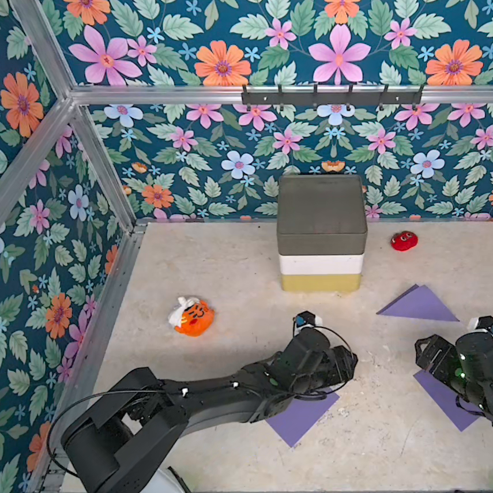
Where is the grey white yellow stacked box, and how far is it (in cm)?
(323, 218), 118.9 cm
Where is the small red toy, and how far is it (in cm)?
(403, 241), 113.8 cm
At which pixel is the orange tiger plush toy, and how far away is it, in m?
(191, 316), 0.964 m
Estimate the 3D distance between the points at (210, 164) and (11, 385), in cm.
65.7
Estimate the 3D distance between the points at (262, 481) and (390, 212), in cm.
78.6
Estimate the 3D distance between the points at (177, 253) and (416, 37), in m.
0.784
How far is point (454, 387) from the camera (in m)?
0.723
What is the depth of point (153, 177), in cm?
115.3
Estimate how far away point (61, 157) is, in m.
0.955
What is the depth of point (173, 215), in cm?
124.5
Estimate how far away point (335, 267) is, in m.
1.008
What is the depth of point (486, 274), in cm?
111.6
